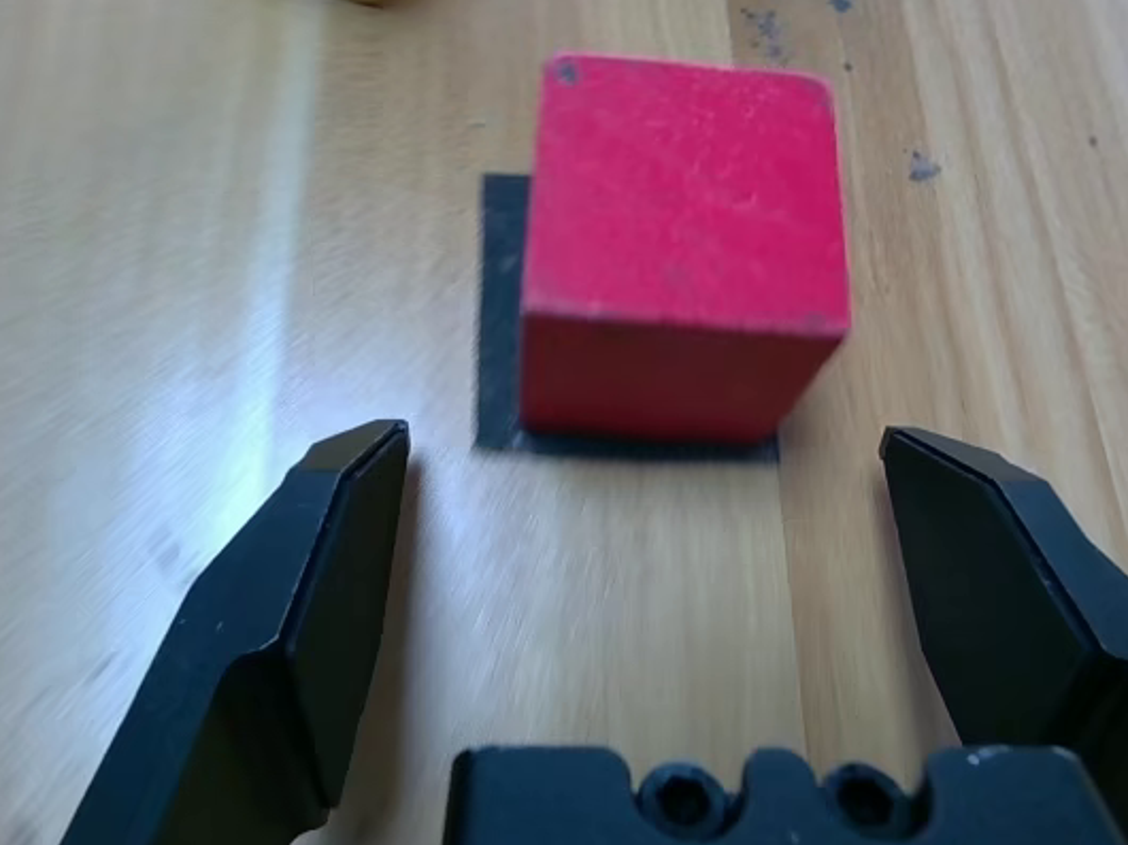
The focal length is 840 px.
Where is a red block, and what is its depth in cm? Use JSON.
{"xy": [686, 245], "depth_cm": 10.7}
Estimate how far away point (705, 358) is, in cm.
11.1
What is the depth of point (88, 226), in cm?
14.5
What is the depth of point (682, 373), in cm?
11.6
